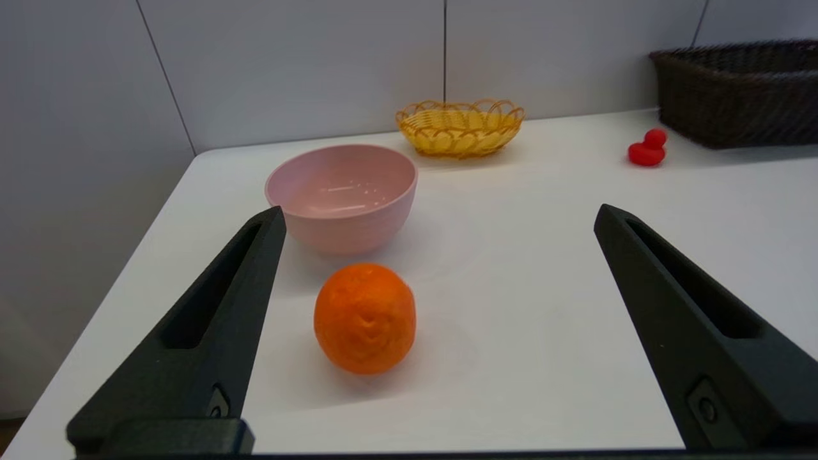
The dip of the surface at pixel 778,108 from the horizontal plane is 75 degrees.
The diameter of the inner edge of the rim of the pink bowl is 14.6 centimeters.
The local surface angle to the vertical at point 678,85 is 14 degrees.
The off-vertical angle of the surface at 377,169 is 24 degrees.
